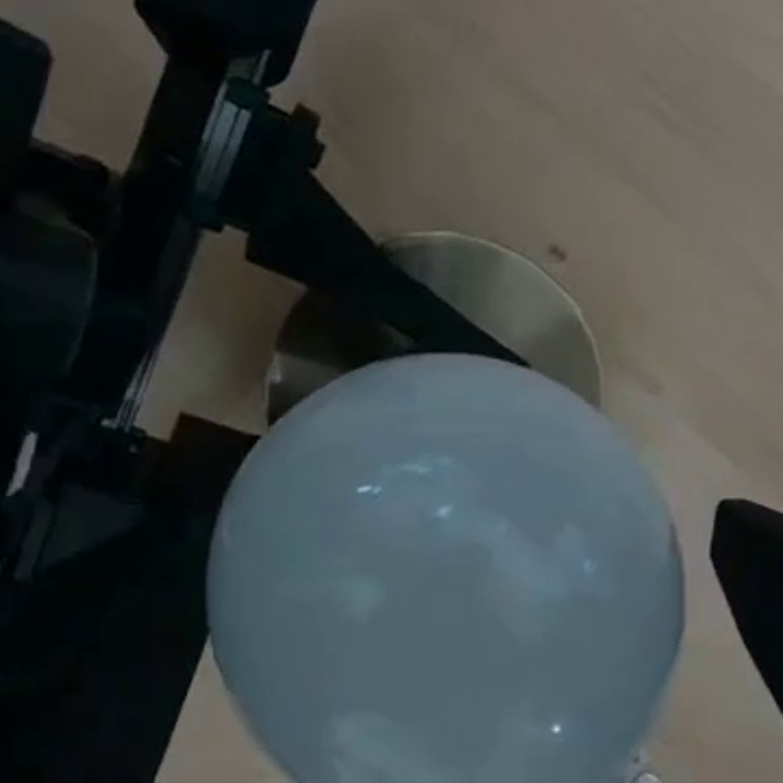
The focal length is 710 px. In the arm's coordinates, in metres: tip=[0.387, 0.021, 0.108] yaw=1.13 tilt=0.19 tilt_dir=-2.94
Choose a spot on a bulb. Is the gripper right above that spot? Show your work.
Bulb: at (446, 568)
Where the gripper would land: (469, 515)
Error right in the picture ≈ -0.003 m
Error up in the picture ≈ 0.003 m
Picture right, in the arm's axes = (cos(yaw), sin(yaw)) = (cos(1.13), sin(1.13)) = (0.427, 0.904)
Picture up, in the arm's axes = (-sin(yaw), cos(yaw)) = (-0.904, 0.427)
Move = error right · picture right + error up · picture up = -0.003 · (0.427, 0.904) + 0.003 · (-0.904, 0.427) = (-0.004, -0.001) m
Target = tip + move = (0.387, 0.021) + (-0.004, -0.001) = (0.383, 0.020) m
Distance to move = √((-0.004)² + (-0.001)²) = 0.004 m
Lined up (within 0.02 m)? 0.004 < 0.02, so yes
